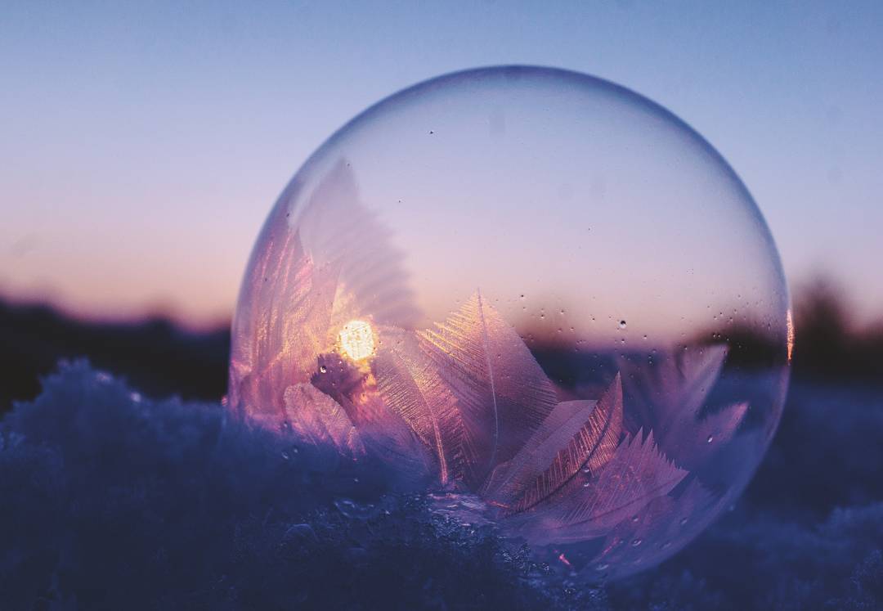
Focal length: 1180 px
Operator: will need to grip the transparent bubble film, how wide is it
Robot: I'd put it at 68 mm.
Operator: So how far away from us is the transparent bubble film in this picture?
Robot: The camera is 141 mm from the transparent bubble film.
